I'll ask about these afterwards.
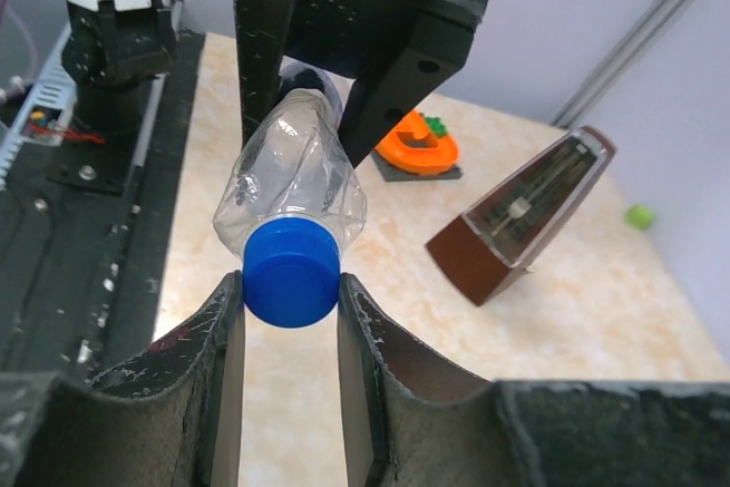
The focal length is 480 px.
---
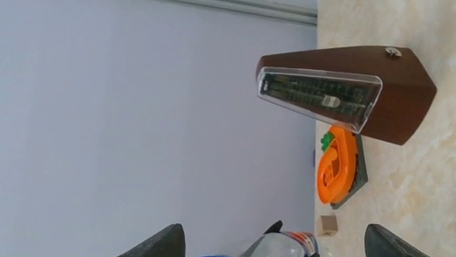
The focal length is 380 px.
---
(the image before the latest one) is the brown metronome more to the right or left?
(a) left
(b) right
b

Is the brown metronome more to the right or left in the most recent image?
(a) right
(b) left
a

